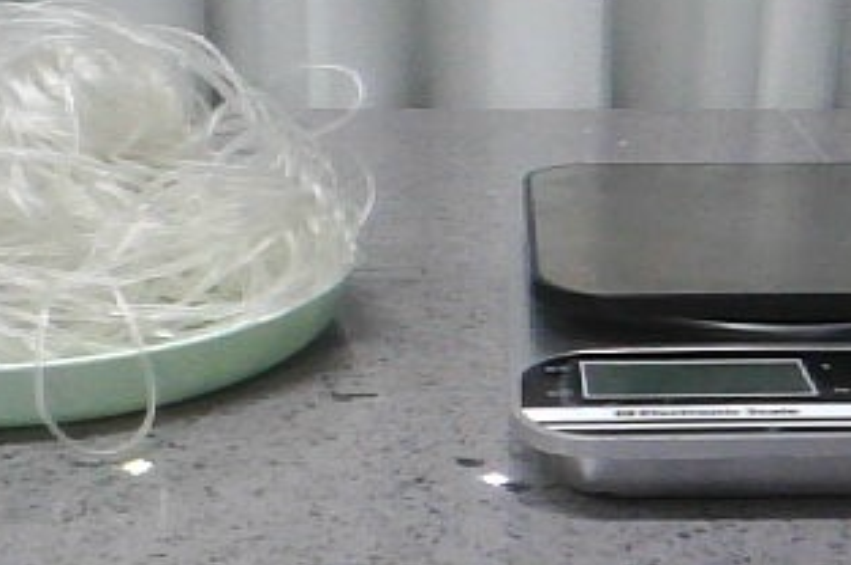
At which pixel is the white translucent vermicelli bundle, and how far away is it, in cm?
(31, 183), 34.3 cm
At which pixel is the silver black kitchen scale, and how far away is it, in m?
(768, 330), 0.343 m
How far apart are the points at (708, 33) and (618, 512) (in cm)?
58.6
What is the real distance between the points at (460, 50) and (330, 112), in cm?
10.6
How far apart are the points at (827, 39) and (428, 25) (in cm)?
24.1
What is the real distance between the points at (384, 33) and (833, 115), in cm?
27.3
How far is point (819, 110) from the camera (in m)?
0.804
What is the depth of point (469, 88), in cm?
80.1
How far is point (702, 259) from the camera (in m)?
0.852
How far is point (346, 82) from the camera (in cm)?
76.1
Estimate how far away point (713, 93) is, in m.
0.821
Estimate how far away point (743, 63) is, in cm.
80.0
